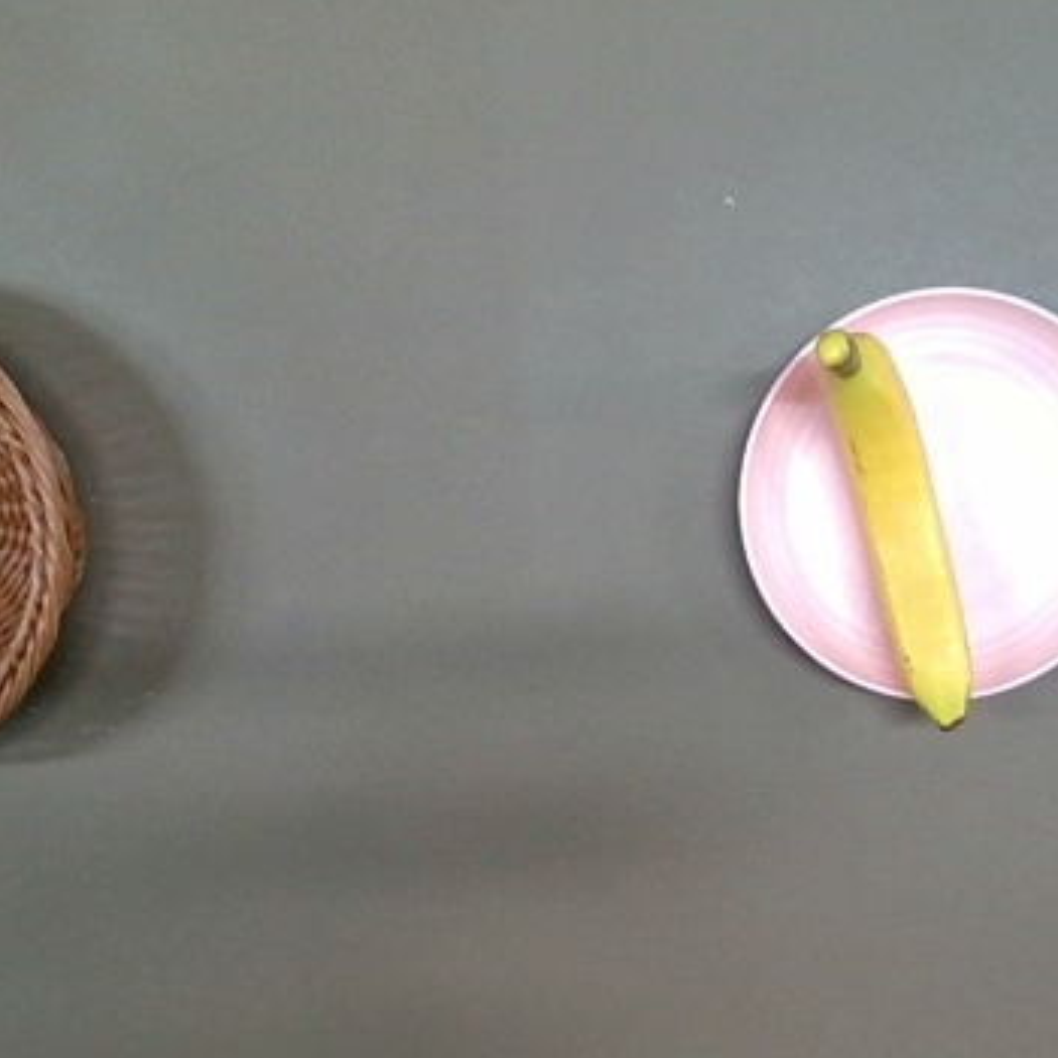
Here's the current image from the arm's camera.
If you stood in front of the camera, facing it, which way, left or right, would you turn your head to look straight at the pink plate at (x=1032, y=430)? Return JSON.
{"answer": "left"}

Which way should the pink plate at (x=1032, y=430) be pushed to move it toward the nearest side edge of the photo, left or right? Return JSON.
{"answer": "right"}

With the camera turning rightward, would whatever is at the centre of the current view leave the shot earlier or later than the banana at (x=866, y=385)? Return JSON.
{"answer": "earlier"}

